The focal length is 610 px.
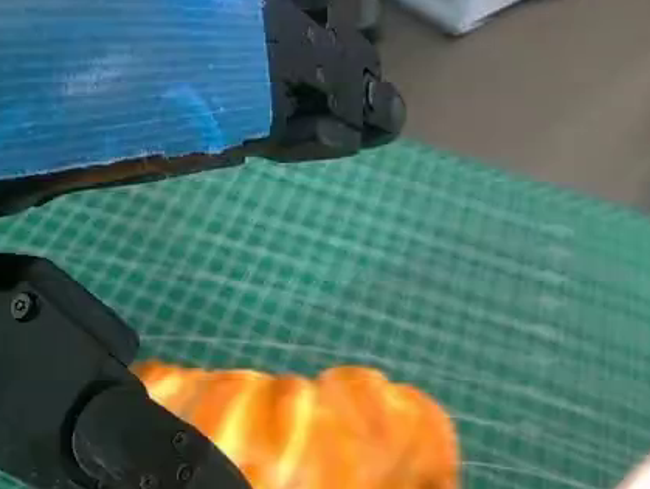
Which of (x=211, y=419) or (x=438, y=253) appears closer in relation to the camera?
(x=211, y=419)

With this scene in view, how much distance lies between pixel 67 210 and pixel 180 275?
66 millimetres

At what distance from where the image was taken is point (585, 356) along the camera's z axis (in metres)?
0.264

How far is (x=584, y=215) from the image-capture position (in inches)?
12.31

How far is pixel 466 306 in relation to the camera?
0.893ft

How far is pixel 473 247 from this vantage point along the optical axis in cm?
29.3

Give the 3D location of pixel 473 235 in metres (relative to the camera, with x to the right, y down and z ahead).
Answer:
(0.071, -0.005, 0.297)

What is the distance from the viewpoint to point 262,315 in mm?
256

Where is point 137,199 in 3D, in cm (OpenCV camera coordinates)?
(-9.0, -2.2, 28.4)

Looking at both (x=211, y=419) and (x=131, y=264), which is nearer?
(x=211, y=419)

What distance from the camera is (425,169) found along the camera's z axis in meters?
0.319

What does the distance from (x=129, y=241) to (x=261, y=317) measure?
0.071 metres

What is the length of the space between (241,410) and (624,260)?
8.16 inches

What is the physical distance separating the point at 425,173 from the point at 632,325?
0.117 meters

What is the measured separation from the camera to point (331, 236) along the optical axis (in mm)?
287

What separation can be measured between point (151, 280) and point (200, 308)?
2.6cm

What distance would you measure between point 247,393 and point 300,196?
13.3cm

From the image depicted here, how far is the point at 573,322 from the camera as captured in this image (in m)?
0.274

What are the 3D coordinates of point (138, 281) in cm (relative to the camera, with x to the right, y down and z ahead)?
(-8.0, 1.6, 25.8)

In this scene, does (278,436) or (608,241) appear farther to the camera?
(608,241)

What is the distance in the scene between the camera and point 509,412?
0.245 meters
